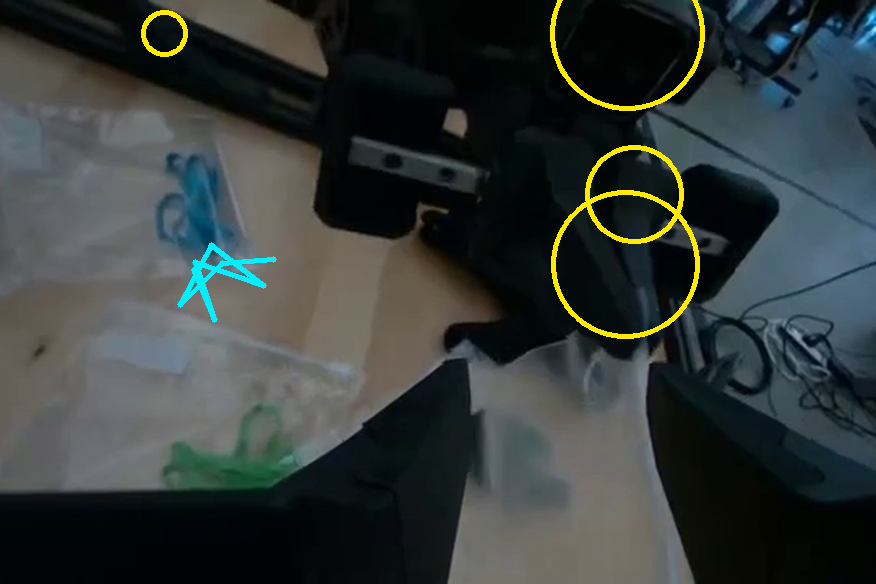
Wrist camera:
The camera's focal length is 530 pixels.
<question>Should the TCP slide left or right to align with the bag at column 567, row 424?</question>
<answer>right</answer>
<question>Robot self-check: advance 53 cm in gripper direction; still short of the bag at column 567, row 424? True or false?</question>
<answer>false</answer>
